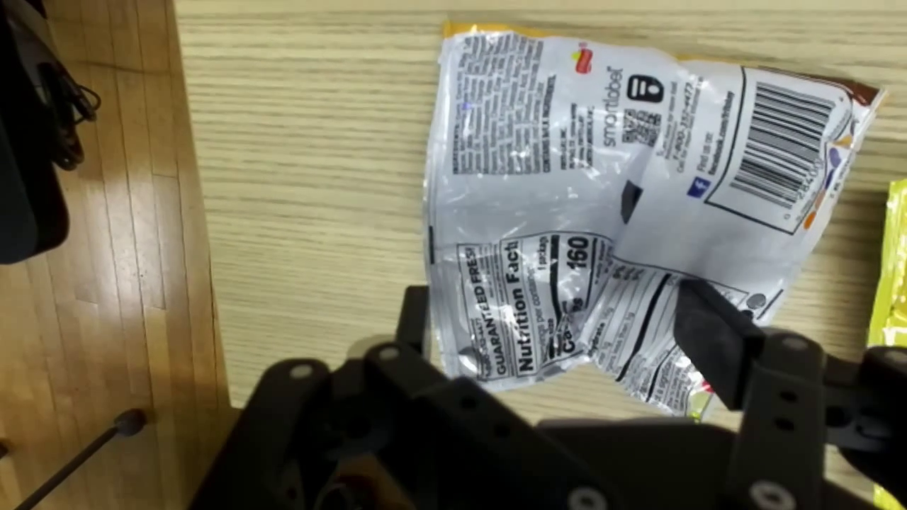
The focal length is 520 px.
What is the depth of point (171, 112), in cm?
103.2
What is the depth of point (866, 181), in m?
0.162
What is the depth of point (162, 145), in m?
1.061
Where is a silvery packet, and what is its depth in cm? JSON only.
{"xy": [538, 202], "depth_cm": 15.9}
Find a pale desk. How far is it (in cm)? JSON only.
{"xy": [305, 177], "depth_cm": 19.7}
